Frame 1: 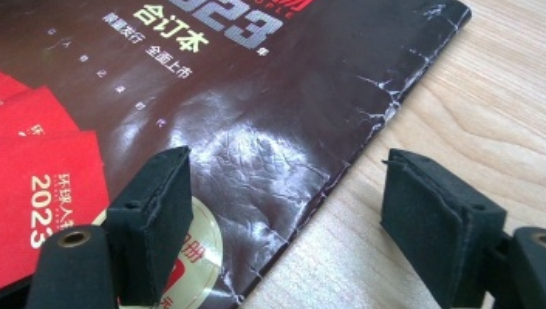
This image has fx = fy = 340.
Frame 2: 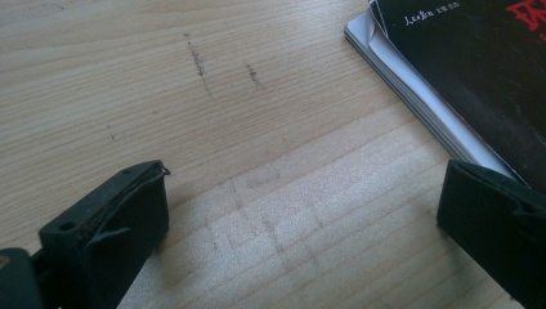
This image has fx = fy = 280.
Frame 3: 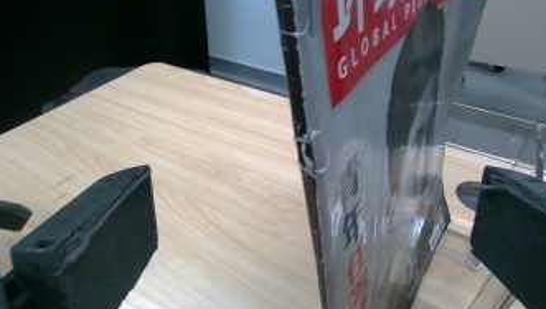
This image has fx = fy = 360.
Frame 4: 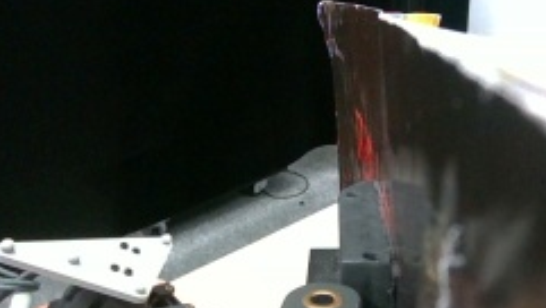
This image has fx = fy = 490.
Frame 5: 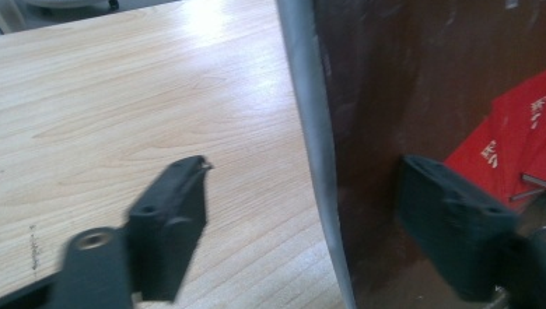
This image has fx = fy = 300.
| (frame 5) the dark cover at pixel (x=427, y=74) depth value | 11 cm |
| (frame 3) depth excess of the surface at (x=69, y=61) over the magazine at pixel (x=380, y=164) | 136 cm |
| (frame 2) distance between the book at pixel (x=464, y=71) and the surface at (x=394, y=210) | 7 cm |
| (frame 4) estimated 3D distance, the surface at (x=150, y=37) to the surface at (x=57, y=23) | 21 cm |
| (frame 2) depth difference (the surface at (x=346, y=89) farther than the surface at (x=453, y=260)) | 3 cm |
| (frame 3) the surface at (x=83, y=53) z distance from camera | 154 cm |
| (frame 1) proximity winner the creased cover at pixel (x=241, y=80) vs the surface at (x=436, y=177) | the surface at (x=436, y=177) |
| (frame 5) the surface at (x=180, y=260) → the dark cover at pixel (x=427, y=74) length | 10 cm |
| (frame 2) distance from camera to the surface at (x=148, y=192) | 8 cm |
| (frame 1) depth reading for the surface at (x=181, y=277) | 10 cm |
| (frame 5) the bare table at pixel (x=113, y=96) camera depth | 26 cm |
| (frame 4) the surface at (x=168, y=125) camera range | 144 cm |
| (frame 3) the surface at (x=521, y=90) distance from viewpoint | 172 cm |
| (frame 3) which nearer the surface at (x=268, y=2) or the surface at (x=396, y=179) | the surface at (x=396, y=179) |
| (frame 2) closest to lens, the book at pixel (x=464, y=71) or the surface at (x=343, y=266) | the surface at (x=343, y=266) |
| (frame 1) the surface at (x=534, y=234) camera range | 6 cm |
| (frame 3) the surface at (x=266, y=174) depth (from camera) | 40 cm |
